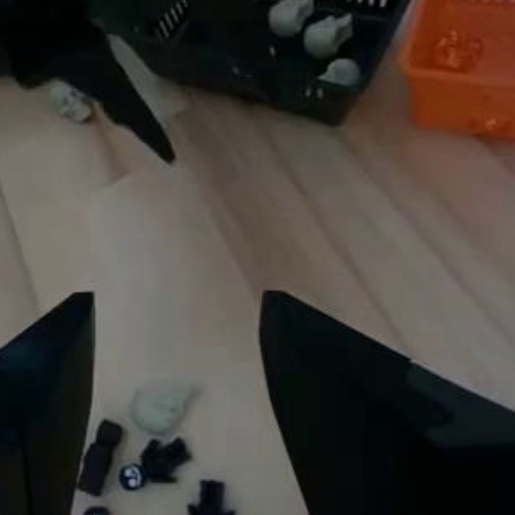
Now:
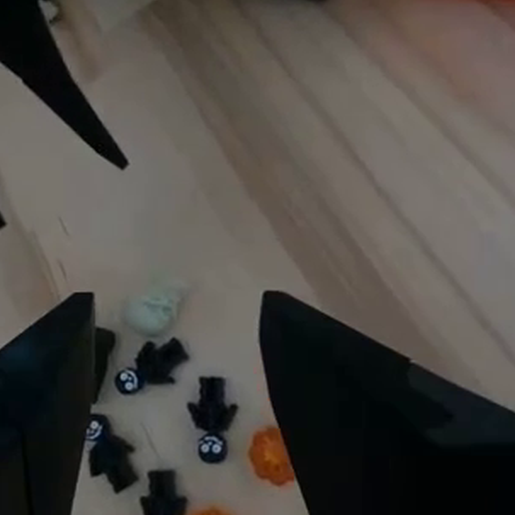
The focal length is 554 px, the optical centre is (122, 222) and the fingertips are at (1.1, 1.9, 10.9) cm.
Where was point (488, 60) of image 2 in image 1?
[485, 196]
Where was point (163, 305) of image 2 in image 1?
[170, 406]
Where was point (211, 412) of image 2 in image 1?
out of view
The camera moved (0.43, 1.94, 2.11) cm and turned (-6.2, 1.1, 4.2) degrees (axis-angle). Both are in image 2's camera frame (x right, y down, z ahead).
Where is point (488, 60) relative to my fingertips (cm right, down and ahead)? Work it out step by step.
Same point in image 1: (485, 196)
Lens distortion: small
Corrected for the turn = (485, 196) rotated by (6.2, -1.1, -4.2) degrees = (470, 110)
Disparity in y = 110 - 60 = 50 px
Pixels from centre = 110 - 222 = -112 px
Depth = (focal length * move down - pixels from centre * move ahead) / disparity = (554 * 1.94 - (-112) * 2.11) / 50 = (1074.76 - (-236.32)) / 50 = 1311.08 / 50 = 26.2 cm
Right of the camera ~ 17.5 cm
Down from the camera ~ -7.8 cm
From the fingertips = (right, down, depth) - fingertips = (17.5, -7.8, 26.2) - (1.1, 1.9, 10.9) = (16.4, -9.7, 15.3) cm
If I closed now, would that point be between the fingertips? no
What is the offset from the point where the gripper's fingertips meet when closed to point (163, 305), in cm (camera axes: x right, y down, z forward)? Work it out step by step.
Same point in image 1: (170, 406)
Lens distortion: small
Corrected for the turn = (170, 406) rotated by (6.2, -1.1, -4.2) degrees = (169, 338)
Disparity in y = 338 - 305 = 33 px
Pixels from centre = 338 - 222 = 116 px
Depth = (focal length * move down - pixels from centre * move ahead) / disparity = (554 * 1.94 - 116 * 2.11) / 33 = (1074.76 - 244.76) / 33 = 830 / 33 = 25.2 cm
Right of the camera = (x - centre x) * depth / focal length = (163 - 122) * 25.2 / 554 = 1.9 cm
Down from the camera = (y - centre y) * depth / focal length = (305 - 222) * 25.2 / 554 = 3.8 cm
From the fingertips = (right, down, depth) - fingertips = (1.9, 3.8, 25.2) - (1.1, 1.9, 10.9) = (0.8, 1.9, 14.3) cm
If I closed now, would that point be between the fingertips? no
